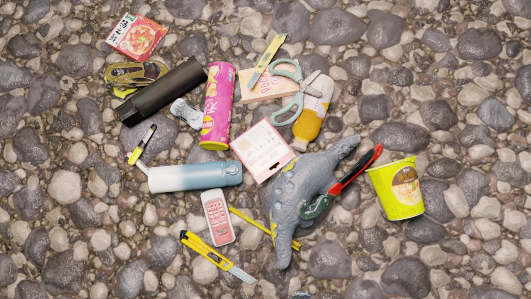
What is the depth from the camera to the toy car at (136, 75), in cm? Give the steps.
Edge pixels: (104, 76), (168, 70)
Real size parallel to the image plane ≈ 16.7 cm
Size in pixels = √((168 - 104)² + (76 - 70)²) = 64 px
Focal length ≈ 380 px
Distance from the camera = focal length · real size / size in pixels = 380 · 16.7 / 64 = 99.2 cm
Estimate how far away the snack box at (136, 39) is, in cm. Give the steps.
Edge pixels: (116, 24), (156, 48)
Real size parallel to the image plane ≈ 12.5 cm
Size in pixels = √((156 - 116)² + (48 - 24)²) = 47 px
Distance from the camera = focal length · real size / size in pixels = 380 · 12.5 / 47 = 101.1 cm
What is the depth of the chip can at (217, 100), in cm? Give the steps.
Edge pixels: (222, 61), (214, 150)
Real size parallel to the image plane ≈ 22.1 cm
Size in pixels = √((222 - 214)² + (150 - 61)²) = 89 px
Distance from the camera = focal length · real size / size in pixels = 380 · 22.1 / 89 = 94.4 cm
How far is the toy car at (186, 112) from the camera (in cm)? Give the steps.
Edge pixels: (171, 104), (202, 126)
Real size parallel to the image plane ≈ 9.6 cm
Size in pixels = √((202 - 171)² + (126 - 104)²) = 38 px
Distance from the camera = focal length · real size / size in pixels = 380 · 9.6 / 38 = 96.0 cm
